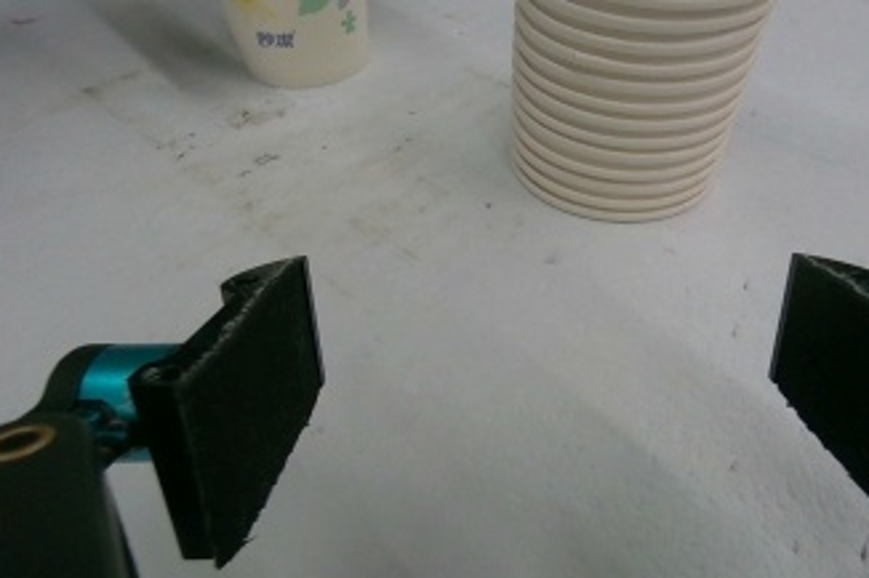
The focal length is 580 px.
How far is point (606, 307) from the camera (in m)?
0.15
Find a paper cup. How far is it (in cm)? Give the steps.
Location: (299, 35)
Edge pixels: (238, 43), (366, 43)
Apparent span = 366 - 238 = 128 px
True span: about 5.0 cm
Depth = focal length * true span / apparent span = 580 * 5.0 / 128 = 22.7 cm
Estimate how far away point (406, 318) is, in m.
0.15
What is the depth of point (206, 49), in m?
0.26
